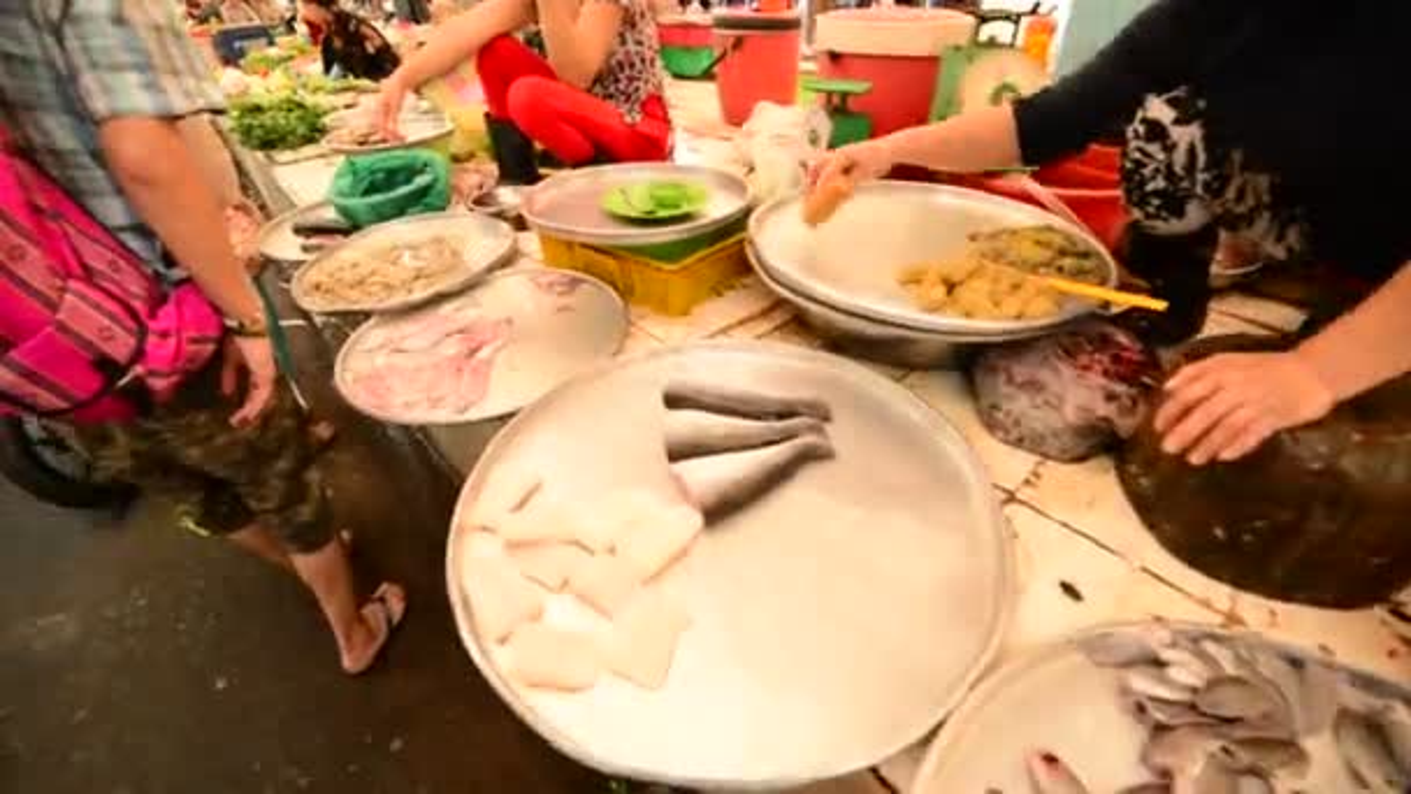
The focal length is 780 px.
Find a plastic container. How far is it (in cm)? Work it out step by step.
Position in the image: (660, 270)
Edges: (544, 261), (748, 270)
Apparent span = √((748 − 544)² + (270 − 261)²) = 204 px
Real span ≈ 34.6 cm
Distance = focal length × real span ÷ apparent span = 780 × 34.6 ÷ 204 = 132.3 cm
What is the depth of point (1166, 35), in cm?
100.0
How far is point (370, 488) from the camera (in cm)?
186.1
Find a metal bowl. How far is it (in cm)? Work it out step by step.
Position in the image: (876, 333)
Edges: (755, 272), (1017, 337)
Apparent span = √((1017 − 755)² + (337 − 272)²) = 270 px
Real span ≈ 37.9 cm
Distance = focal length × real span ÷ apparent span = 780 × 37.9 ÷ 270 = 109.5 cm
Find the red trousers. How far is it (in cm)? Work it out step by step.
Position in the image: (565, 110)
Edges: (476, 68), (667, 156)
Apparent span = √((667 − 476)² + (156 − 68)²) = 210 px
Real span ≈ 46.2 cm
Distance = focal length × real span ÷ apparent span = 780 × 46.2 ÷ 210 = 171.6 cm
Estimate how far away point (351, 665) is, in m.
1.433
